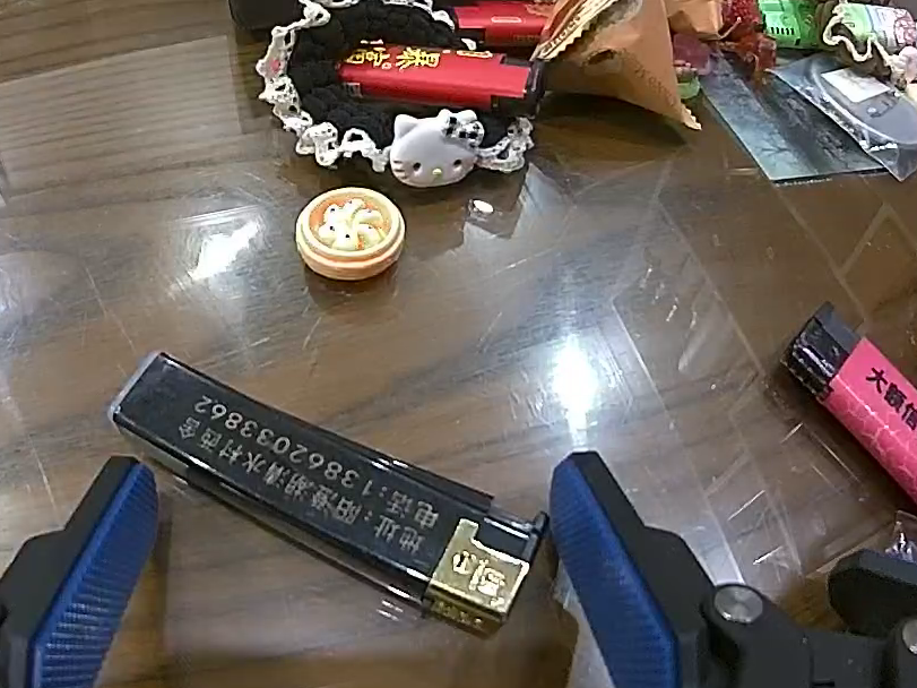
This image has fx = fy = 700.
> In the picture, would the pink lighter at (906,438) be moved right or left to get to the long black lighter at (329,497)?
left
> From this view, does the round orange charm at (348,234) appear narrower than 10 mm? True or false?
false
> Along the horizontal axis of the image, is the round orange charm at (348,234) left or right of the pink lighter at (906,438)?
left
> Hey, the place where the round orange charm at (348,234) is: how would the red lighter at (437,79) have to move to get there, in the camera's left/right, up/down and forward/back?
left by 22 mm; down by 42 mm; back by 17 mm
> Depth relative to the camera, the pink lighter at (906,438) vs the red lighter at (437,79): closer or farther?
closer
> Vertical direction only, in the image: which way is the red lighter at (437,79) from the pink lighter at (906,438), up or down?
up
